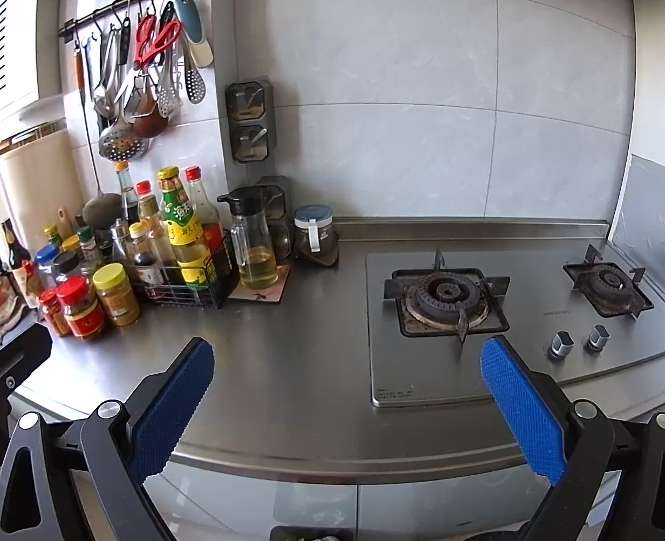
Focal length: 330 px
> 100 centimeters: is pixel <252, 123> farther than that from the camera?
Nope
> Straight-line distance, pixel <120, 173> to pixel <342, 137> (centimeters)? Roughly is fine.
49 centimeters
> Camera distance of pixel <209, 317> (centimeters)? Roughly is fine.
Pixel <209, 317> sits about 59 centimeters away.
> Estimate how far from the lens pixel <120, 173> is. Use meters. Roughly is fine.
Around 0.56 meters.
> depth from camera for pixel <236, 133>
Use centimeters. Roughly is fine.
It's roughly 62 centimeters from the lens.
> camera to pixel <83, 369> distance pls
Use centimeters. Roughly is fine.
That's 46 centimeters.
